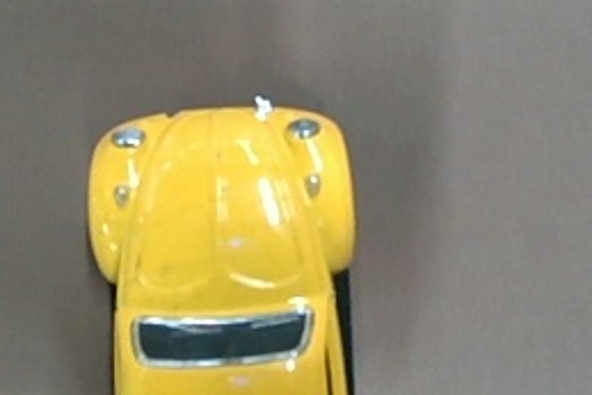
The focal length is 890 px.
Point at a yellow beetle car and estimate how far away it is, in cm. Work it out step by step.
Position in the image: (222, 208)
Opposite edges: (115, 382), (348, 382)
Span in the image = 348 - 115 = 233 px
True span ≈ 3.8 cm
Depth = focal length · true span / span in the image = 890 · 3.8 / 233 = 14.5 cm
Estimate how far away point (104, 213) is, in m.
0.15
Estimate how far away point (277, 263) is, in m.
0.14
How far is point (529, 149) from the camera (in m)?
0.17
